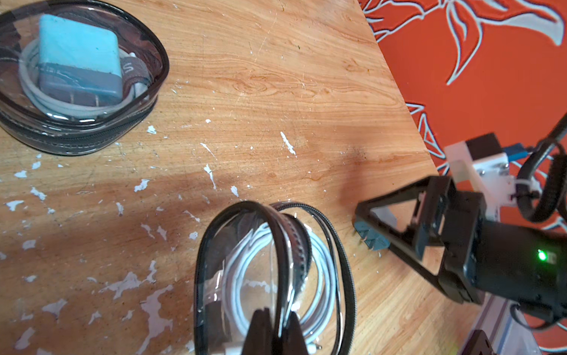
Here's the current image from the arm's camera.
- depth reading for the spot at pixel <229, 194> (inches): 8.6
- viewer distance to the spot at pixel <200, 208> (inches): 7.8
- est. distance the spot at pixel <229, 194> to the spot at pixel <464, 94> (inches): 22.2
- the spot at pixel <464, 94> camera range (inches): 21.3
